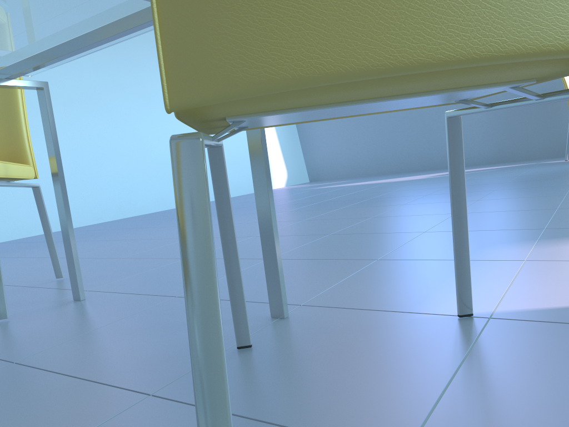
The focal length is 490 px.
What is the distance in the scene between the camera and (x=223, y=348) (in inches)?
13.5

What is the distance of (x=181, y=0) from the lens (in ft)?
1.11

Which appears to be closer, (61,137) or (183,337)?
(183,337)

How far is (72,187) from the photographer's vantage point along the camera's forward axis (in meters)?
3.63

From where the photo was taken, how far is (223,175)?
730mm

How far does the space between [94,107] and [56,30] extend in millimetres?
3110

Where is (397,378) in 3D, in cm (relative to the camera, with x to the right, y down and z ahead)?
(14, 21, 62)

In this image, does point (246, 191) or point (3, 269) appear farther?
point (246, 191)

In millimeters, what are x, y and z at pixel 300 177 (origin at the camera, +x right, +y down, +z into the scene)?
(191, -433, 5958)

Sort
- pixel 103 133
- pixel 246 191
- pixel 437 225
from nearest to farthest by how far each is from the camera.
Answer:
pixel 437 225 → pixel 103 133 → pixel 246 191

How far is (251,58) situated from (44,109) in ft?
3.48

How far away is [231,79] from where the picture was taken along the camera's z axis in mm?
336

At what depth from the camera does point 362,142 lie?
5642 mm

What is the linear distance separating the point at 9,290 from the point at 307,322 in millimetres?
1107

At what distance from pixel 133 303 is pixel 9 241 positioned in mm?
2547

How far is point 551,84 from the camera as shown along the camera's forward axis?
14.9 feet

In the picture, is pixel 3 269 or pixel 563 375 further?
pixel 3 269

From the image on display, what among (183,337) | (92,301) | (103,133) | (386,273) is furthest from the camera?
(103,133)

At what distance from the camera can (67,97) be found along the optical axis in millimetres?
3631

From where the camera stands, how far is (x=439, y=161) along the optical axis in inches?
205

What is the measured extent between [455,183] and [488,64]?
0.43m

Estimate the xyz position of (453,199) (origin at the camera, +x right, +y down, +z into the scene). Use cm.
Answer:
(26, -2, 76)

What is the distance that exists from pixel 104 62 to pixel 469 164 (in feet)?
11.7
